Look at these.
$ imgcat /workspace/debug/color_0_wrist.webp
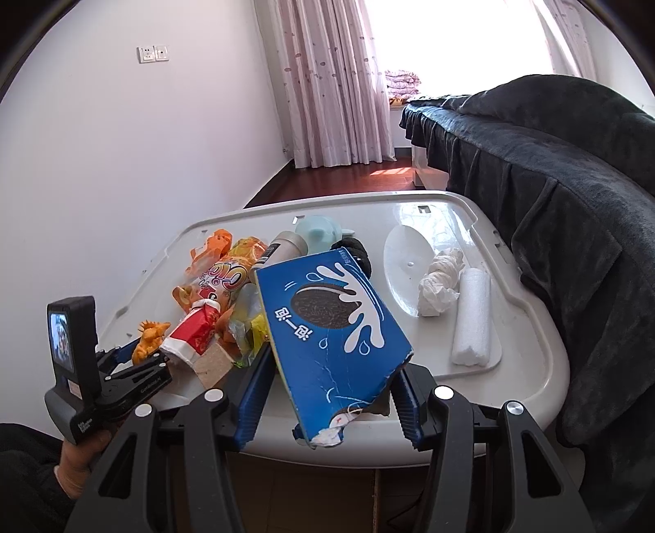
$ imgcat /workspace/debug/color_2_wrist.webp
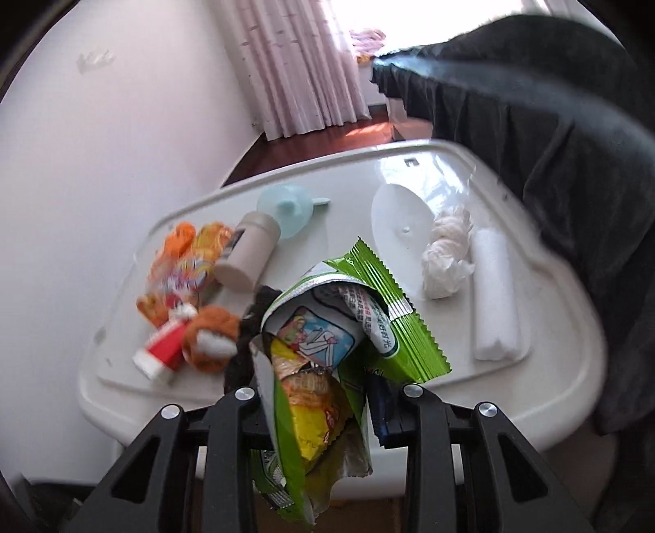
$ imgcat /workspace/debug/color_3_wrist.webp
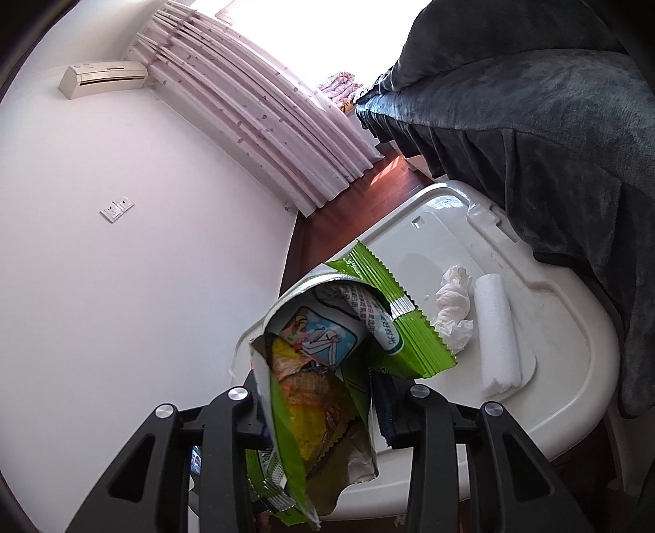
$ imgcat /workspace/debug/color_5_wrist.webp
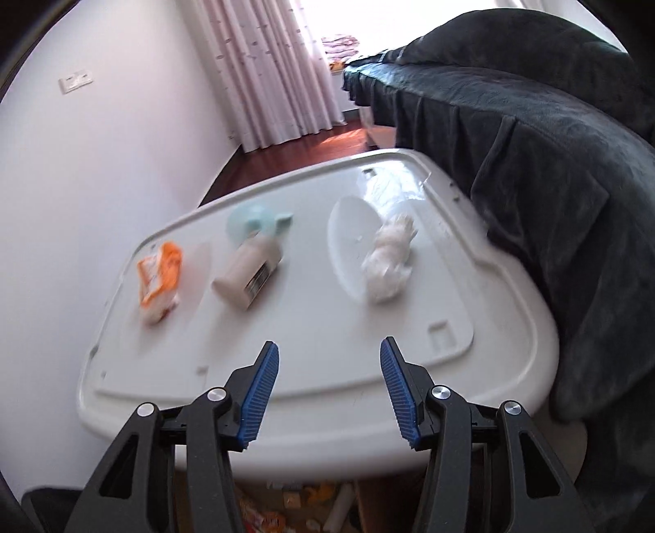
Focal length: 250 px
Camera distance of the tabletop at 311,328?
22.4 cm

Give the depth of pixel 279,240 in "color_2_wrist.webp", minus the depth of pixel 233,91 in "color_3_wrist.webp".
-109.0 cm

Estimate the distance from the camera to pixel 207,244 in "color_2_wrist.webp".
26.5 cm

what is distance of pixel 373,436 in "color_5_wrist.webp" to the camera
14.9 cm

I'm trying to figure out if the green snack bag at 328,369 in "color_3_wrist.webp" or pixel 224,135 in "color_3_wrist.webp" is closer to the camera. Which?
the green snack bag at 328,369 in "color_3_wrist.webp"

